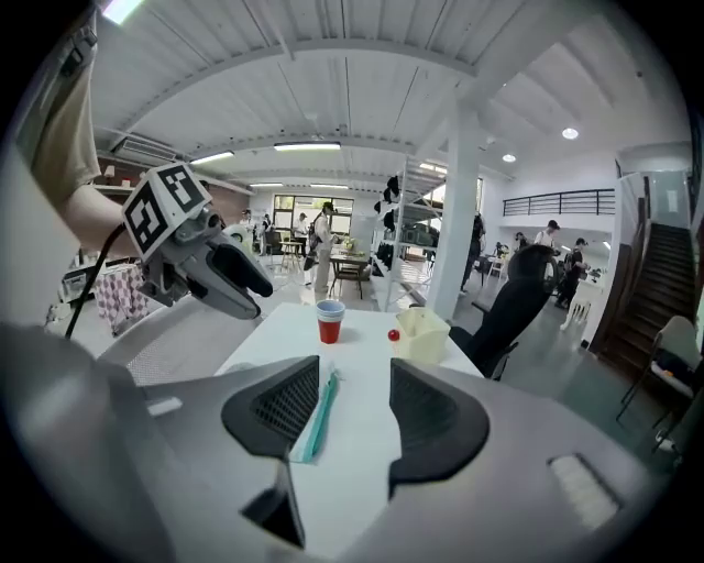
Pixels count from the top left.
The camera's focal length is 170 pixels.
camera to pixel (360,234) distance pls
Answer:
Roughly 4.57 m from the viewpoint.
For this image, determine the depth of the teal zipper at (320,416).
Answer:
That's 0.21 m.
5 m — is pixel (277,266) closer than that to the camera? Yes or no?
Answer:
yes
